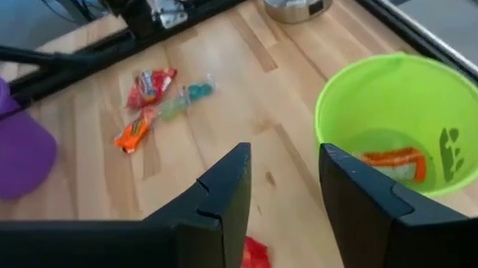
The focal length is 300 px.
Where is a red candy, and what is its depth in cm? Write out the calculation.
Location: (153, 79)
Edges: (136, 108), (159, 70)
Span in the image = sqrt((159 - 136)^2 + (108 - 70)^2) = 44 px
Physical span: about 7.6 cm
Distance from the camera = focal length * physical span / span in the image = 300 * 7.6 / 44 = 51.8 cm
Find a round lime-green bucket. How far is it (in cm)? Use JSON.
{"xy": [397, 103], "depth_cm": 33.9}
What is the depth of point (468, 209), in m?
0.308
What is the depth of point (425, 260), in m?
0.048
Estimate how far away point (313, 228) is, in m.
0.332
